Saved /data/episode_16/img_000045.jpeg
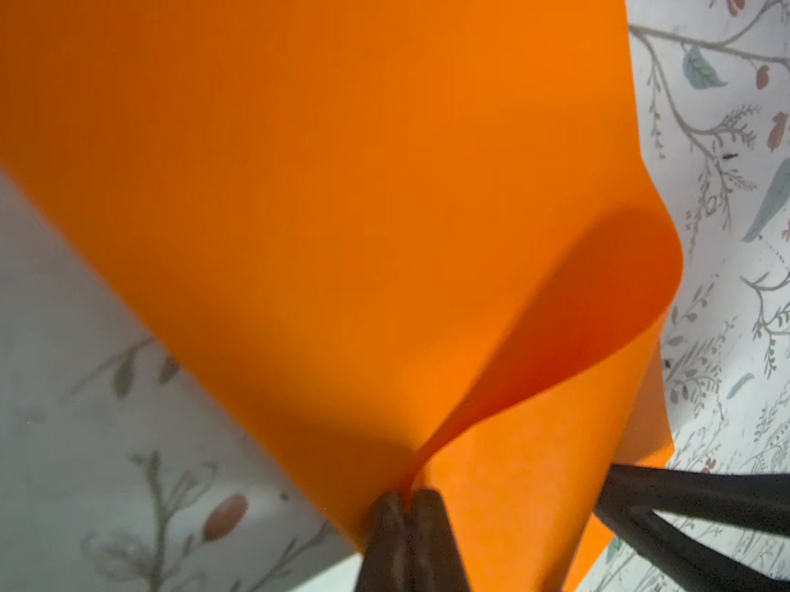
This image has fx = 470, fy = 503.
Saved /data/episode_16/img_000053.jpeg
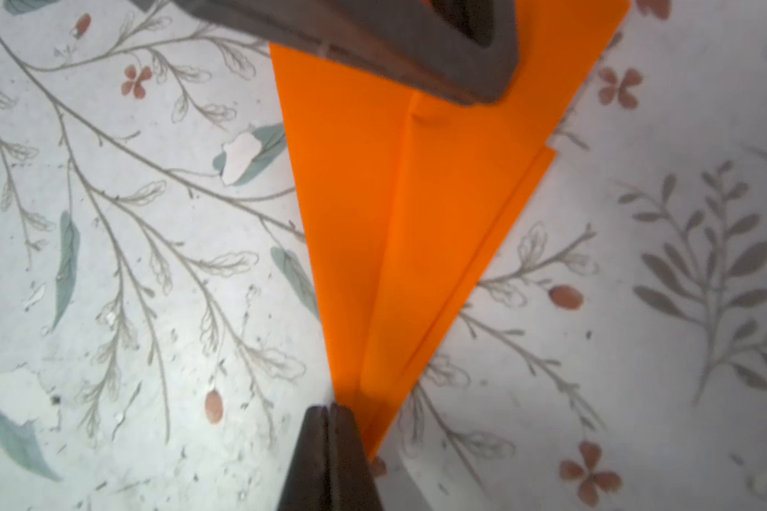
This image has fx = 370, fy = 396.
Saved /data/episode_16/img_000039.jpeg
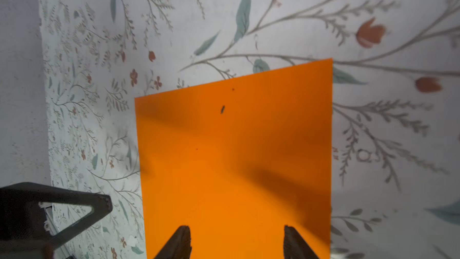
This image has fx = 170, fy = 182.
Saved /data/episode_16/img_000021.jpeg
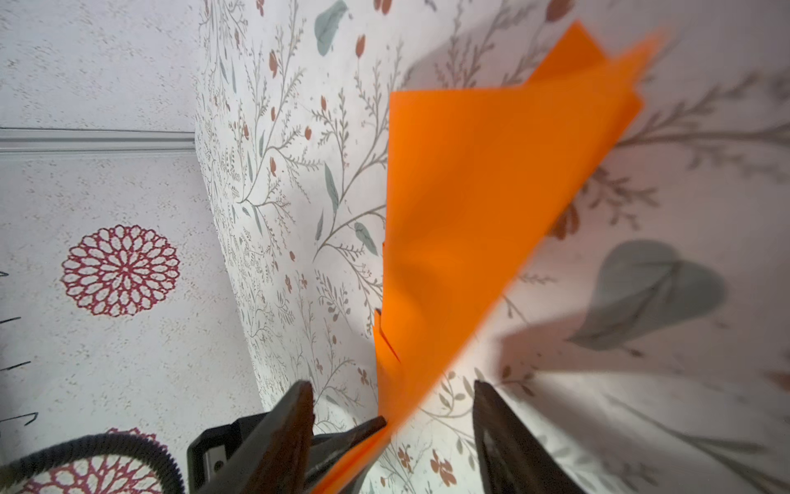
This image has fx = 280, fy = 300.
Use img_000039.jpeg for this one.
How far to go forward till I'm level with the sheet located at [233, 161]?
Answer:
approx. 1.8 inches
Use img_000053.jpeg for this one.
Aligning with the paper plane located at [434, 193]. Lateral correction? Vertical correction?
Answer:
1.2 inches to the right / 1.8 inches up
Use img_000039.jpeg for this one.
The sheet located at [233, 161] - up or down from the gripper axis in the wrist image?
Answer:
up
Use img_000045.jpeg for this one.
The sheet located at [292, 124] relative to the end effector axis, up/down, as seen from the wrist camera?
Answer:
2.9 inches up
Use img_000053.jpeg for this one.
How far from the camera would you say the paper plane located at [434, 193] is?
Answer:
approx. 4.1 inches
